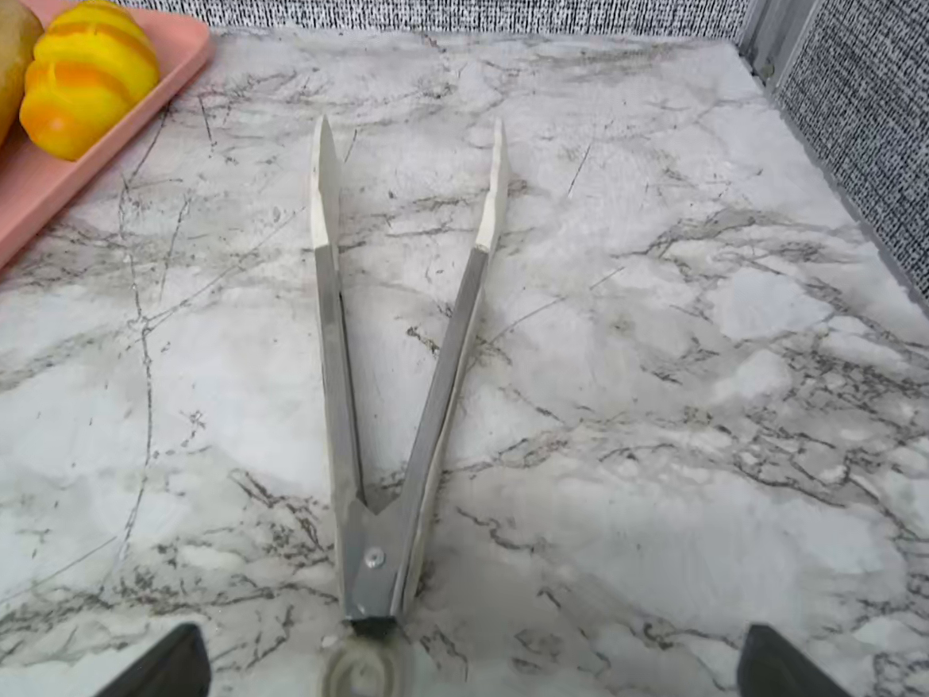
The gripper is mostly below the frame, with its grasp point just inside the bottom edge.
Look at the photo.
Estimate the sideways and vertical offset of the pink tray at pixel (27, 188) from the gripper's line of sight. Report lengths in m. Just 0.221 meters to the left and 0.037 meters up.
Estimate the sideways and vertical offset of the yellow ridged roll at pixel (90, 72) from the gripper's line of sight. Report lengths in m. Just 0.198 meters to the left and 0.085 meters up.
How much does the wrist need to advance for the fingertips to be even with the yellow ridged roll at pixel (90, 72) (m)? 0.249 meters ahead.
Would a 0.44 meters advance of the TCP along its approach vector fall short of the pink tray at pixel (27, 188)? No
